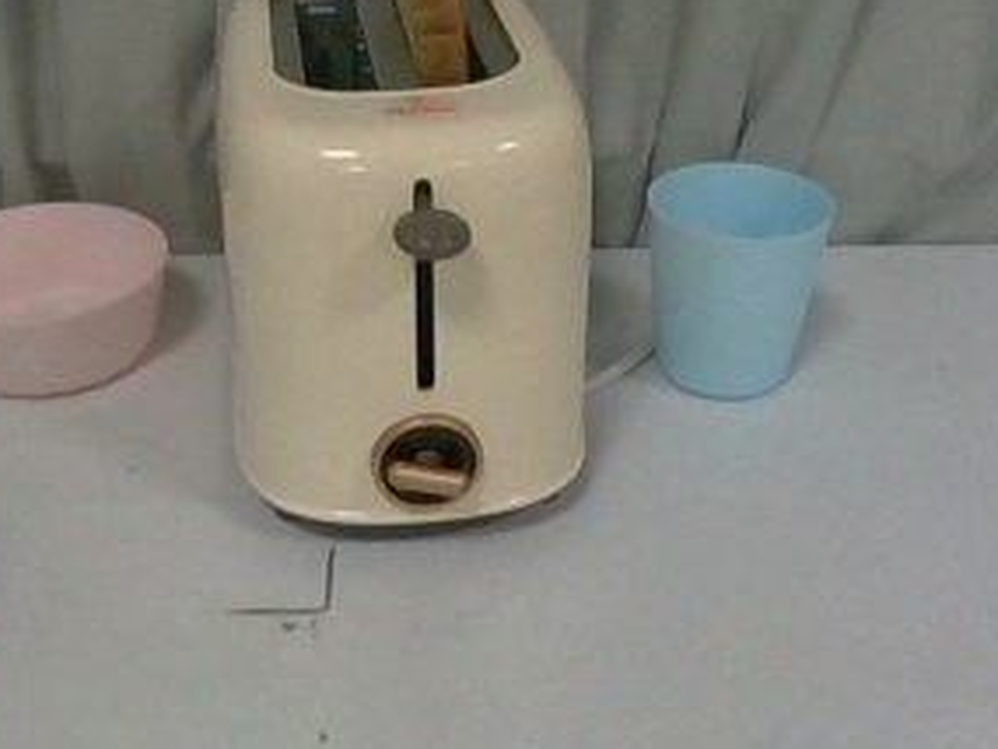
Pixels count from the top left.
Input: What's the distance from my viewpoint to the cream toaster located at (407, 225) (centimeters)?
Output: 44.0 centimeters
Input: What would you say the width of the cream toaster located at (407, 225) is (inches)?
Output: 4.9 inches
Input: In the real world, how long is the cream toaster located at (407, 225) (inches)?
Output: 7.3 inches
